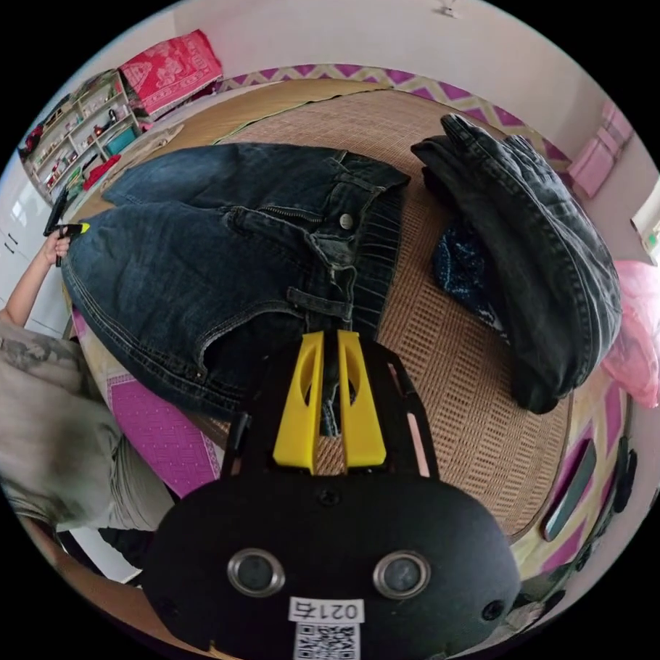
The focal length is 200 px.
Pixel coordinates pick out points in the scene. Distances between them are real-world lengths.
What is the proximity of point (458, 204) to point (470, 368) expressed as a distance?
0.951 feet

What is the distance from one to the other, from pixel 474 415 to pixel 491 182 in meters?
0.39

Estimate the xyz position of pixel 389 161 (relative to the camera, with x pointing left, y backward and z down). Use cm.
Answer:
(-16.8, -46.8, -49.6)

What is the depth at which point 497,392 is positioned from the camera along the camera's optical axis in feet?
0.91

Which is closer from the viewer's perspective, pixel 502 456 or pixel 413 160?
pixel 502 456

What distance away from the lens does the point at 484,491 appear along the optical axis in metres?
0.22

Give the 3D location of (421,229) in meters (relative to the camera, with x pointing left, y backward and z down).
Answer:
(-0.193, -0.381, -0.215)

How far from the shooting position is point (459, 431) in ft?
0.86

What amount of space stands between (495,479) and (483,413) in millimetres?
134

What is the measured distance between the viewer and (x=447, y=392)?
28.2 centimetres

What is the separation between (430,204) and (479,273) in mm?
236

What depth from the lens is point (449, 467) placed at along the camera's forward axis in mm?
245

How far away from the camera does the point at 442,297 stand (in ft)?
1.09

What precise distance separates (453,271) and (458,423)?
0.841ft

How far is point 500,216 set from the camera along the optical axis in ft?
0.78

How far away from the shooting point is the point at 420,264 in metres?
0.35

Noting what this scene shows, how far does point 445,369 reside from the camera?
294 mm

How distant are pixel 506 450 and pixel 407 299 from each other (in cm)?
33.6

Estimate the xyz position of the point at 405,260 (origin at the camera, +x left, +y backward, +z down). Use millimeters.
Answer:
(-139, -356, -132)

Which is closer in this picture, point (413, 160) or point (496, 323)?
point (496, 323)

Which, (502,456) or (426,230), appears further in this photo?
(426,230)
